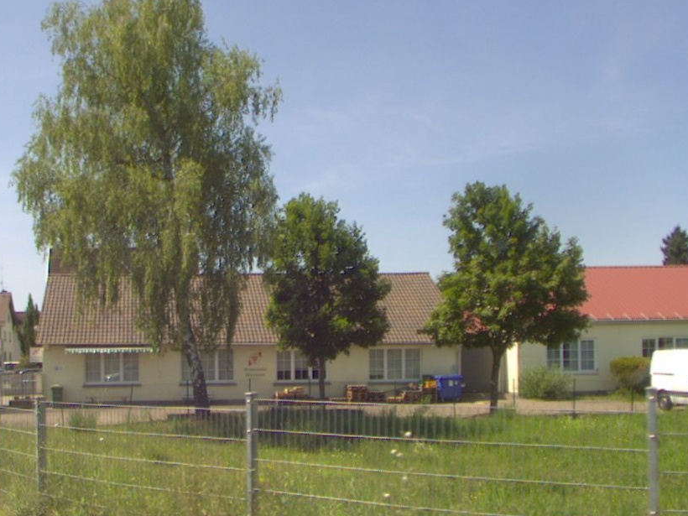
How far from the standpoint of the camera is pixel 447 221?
1254 inches

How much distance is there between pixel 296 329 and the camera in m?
28.5

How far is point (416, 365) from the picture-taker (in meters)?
41.8

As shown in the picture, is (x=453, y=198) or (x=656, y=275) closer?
(x=453, y=198)

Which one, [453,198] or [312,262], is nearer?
[312,262]

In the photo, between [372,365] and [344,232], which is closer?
[344,232]

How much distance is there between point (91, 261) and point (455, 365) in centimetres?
2385

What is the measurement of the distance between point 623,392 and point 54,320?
28.2 m

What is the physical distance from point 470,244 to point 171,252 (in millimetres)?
13596

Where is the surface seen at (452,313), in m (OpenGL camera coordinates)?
(3.73, -1.94, -30.38)

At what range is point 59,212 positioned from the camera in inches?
829

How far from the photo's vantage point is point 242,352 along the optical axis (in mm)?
39517

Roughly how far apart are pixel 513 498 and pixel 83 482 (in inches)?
328

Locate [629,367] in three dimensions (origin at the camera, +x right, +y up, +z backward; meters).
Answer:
(13.42, -5.21, -42.29)

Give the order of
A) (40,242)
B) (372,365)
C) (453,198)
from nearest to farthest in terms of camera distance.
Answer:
(40,242) → (453,198) → (372,365)

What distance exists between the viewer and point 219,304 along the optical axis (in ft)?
82.0

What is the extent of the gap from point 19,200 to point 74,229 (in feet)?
20.1

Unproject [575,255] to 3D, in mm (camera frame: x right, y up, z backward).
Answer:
(7945, -37, -31161)

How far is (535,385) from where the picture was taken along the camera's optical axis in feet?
138

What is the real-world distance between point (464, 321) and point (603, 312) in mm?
17761

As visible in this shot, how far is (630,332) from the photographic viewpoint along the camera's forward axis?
44.6 metres

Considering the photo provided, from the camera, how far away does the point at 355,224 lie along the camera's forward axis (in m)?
31.1

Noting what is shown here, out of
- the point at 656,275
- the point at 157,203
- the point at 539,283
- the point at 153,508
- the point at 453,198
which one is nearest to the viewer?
the point at 153,508
